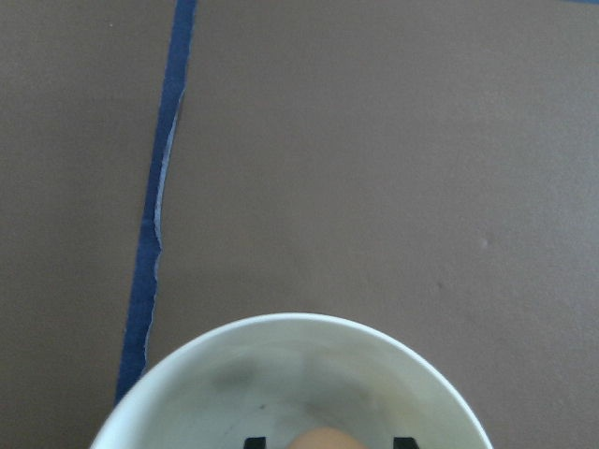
depth of the point at [225, 417]: 6 inches
the point at [290, 386] range from camera: 7 inches
d(the point at [233, 137], the point at [225, 417]): 5 inches
farthest of the point at [401, 400] and the point at [233, 137]: the point at [233, 137]
dist the point at [267, 149] to the point at [48, 112]: 4 inches
camera-to-point at [433, 64] distance: 8 inches
the point at [48, 112] depth value: 8 inches
the point at [401, 400] to the point at [433, 64] straight line: 6 inches
